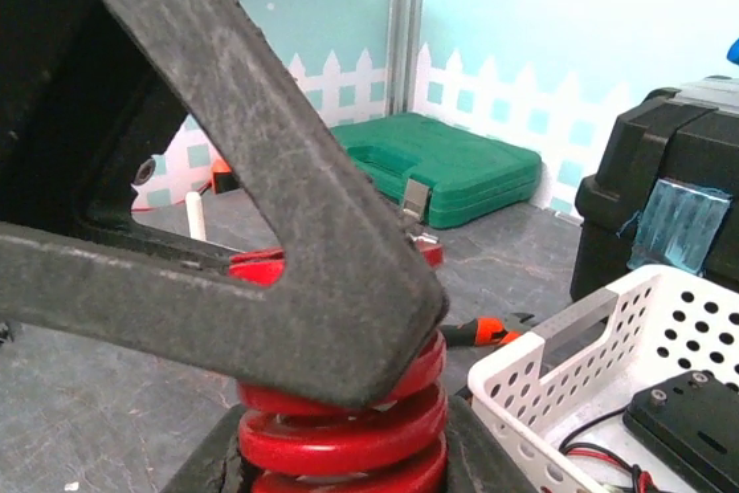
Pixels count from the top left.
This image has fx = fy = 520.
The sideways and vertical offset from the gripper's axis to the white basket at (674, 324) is 23.1cm right and 13.1cm down.
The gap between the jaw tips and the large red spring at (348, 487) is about 2.7cm.
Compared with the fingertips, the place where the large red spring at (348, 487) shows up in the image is lower.
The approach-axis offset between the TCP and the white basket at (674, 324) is 22.4cm.
